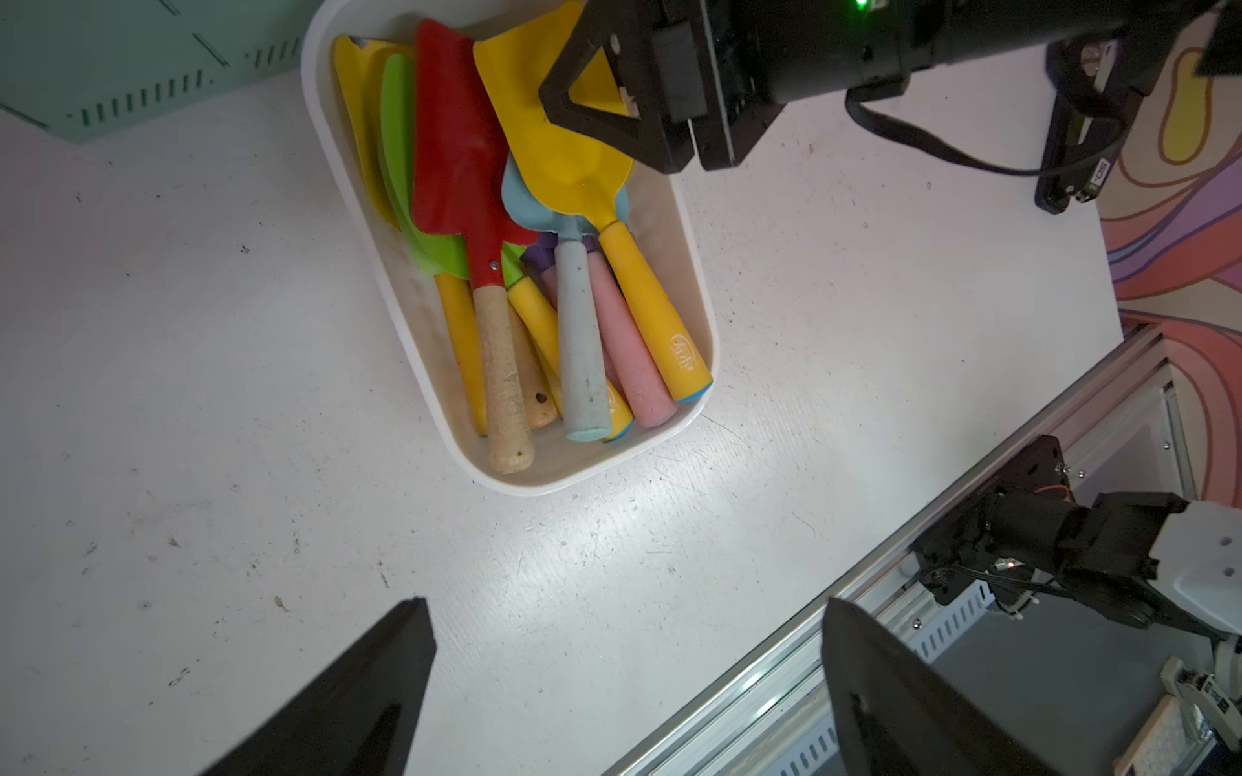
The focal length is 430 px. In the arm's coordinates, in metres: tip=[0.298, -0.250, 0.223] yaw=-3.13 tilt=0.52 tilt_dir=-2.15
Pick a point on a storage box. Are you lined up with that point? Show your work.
Storage box: pixel (566, 462)
Going straight down, the gripper lands at: (540, 466)
Gap right in the picture ≈ 0.015 m
Gap up in the picture ≈ 0.001 m
Picture right, in the arm's axes = (cos(yaw), sin(yaw)) = (cos(-3.13), sin(-3.13)) = (-1.000, -0.012)
Picture up, in the arm's axes = (-sin(yaw), cos(yaw)) = (0.012, -1.000)
Move = gap right * picture right + gap up * picture up = 0.015 * (-1.000, -0.012) + 0.001 * (0.012, -1.000) = (-0.015, -0.001) m
New position = tip + move = (0.298, -0.250) + (-0.015, -0.001) = (0.283, -0.251) m
Distance to move = sqrt((-0.015)^2 + (-0.001)^2) = 0.015 m
Lined up (within 0.02 m)? 0.015 < 0.02, so yes
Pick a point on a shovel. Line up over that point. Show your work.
Shovel: pixel (459, 141)
Going straight down, the gripper lands at: (540, 466)
Gap right in the picture ≈ -0.038 m
Gap up in the picture ≈ 0.157 m
Picture right, in the arm's axes = (cos(yaw), sin(yaw)) = (cos(-3.13), sin(-3.13)) = (-1.000, -0.012)
Picture up, in the arm's axes = (-sin(yaw), cos(yaw)) = (0.012, -1.000)
Move = gap right * picture right + gap up * picture up = -0.038 * (-1.000, -0.012) + 0.157 * (0.012, -1.000) = (0.040, -0.157) m
New position = tip + move = (0.298, -0.250) + (0.040, -0.157) = (0.338, -0.407) m
Distance to move = sqrt(0.040^2 + (-0.157)^2) = 0.162 m
Lined up to begin with (within 0.02 m)? 0.162 >= 0.02, so no
